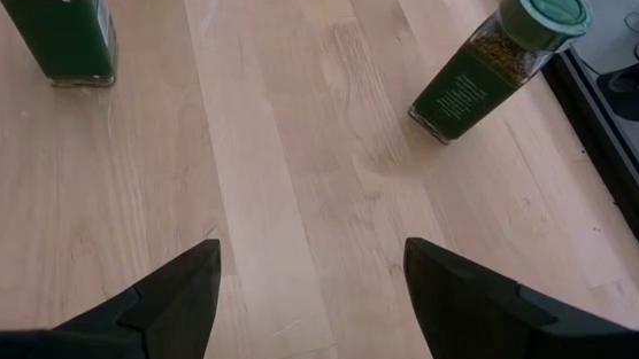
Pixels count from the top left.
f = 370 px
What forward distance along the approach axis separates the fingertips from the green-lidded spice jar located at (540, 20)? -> Approximately 108 mm.
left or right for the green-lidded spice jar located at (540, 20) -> My answer: right.
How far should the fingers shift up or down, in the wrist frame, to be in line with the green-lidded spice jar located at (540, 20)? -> 71 mm up in the wrist view.
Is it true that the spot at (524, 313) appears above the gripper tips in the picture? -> No.
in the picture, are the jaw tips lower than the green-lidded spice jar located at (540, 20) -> Yes.
